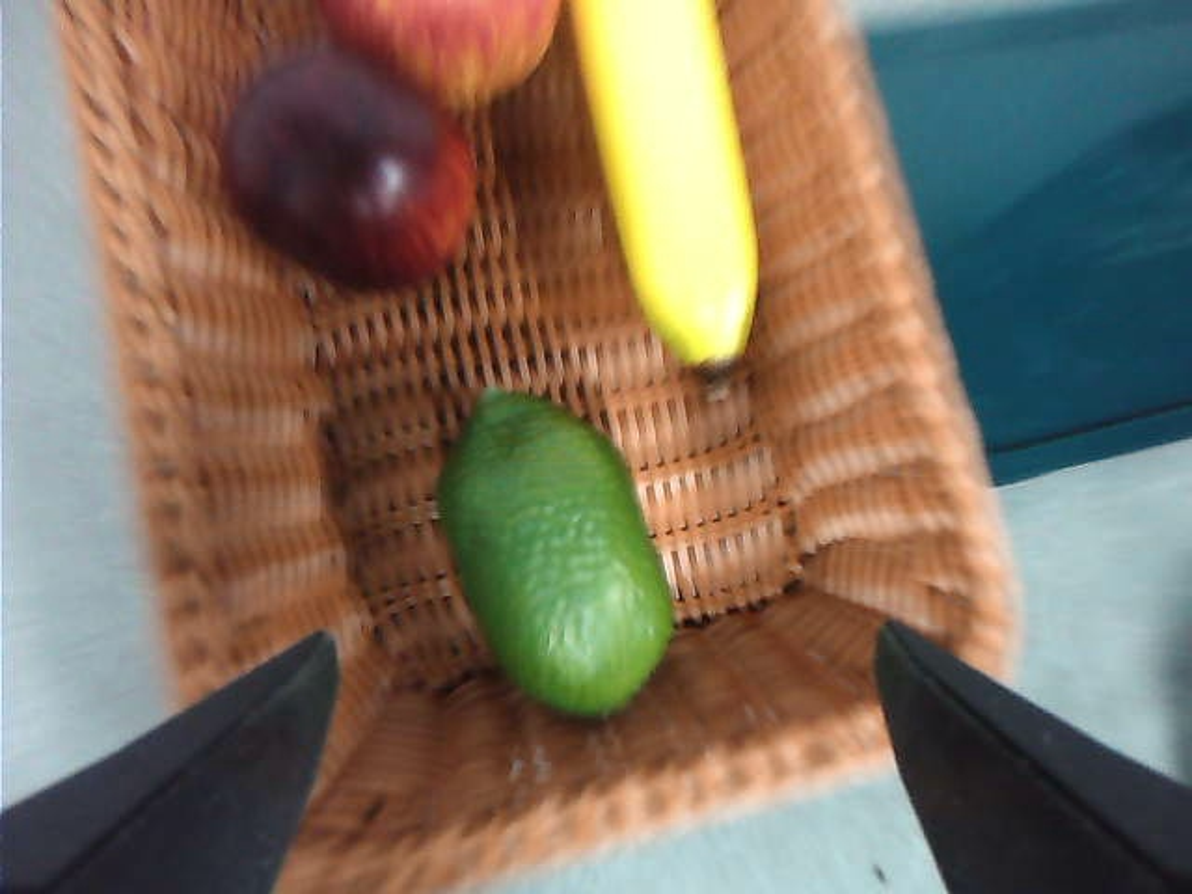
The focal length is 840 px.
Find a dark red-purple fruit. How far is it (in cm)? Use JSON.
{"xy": [349, 164], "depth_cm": 20.4}
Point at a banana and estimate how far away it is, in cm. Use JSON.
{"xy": [667, 176], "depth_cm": 23.6}
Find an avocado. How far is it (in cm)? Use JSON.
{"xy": [554, 550], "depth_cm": 20.3}
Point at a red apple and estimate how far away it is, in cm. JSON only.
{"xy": [447, 36], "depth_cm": 21.6}
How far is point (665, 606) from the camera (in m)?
0.216
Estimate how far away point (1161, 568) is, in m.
0.287
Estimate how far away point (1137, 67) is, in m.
0.316
